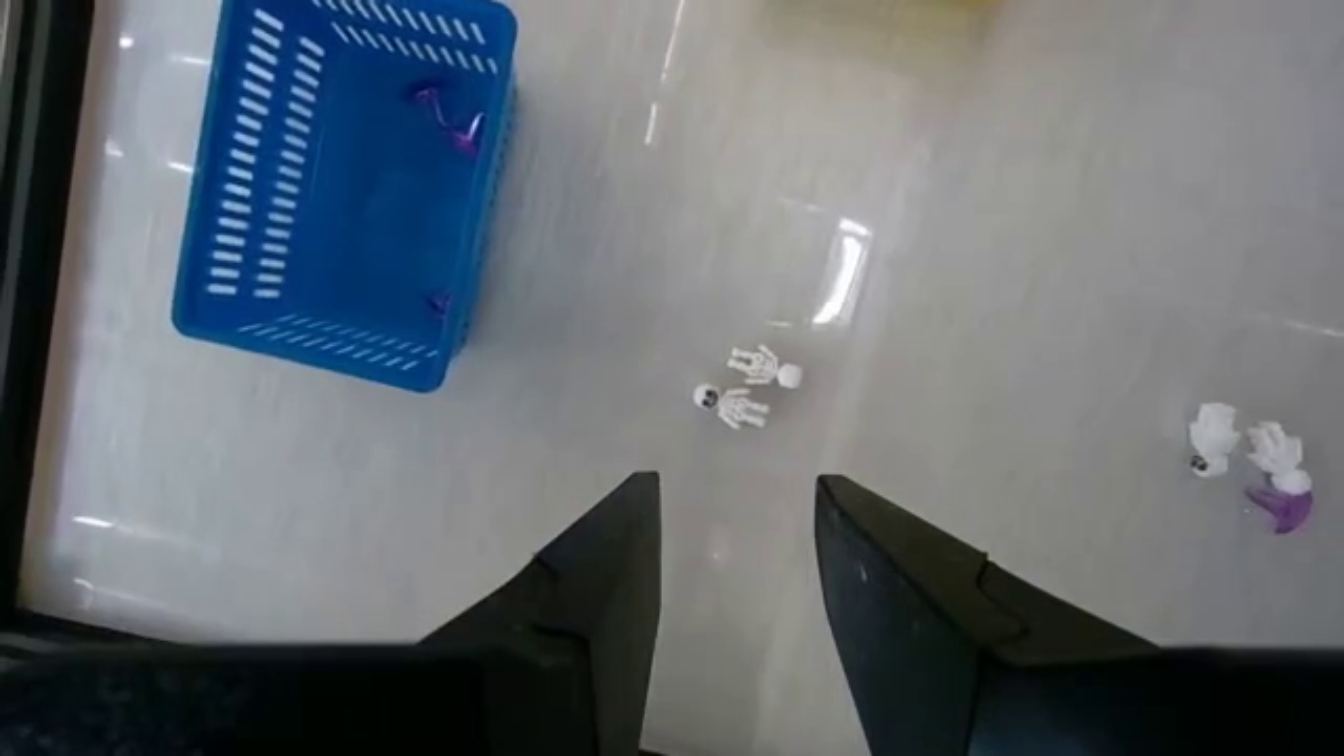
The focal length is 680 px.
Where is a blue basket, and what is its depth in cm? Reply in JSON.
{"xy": [362, 85], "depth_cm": 31.1}
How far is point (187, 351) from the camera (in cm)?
33.1
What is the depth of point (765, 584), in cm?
33.1
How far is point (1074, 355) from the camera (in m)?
0.32
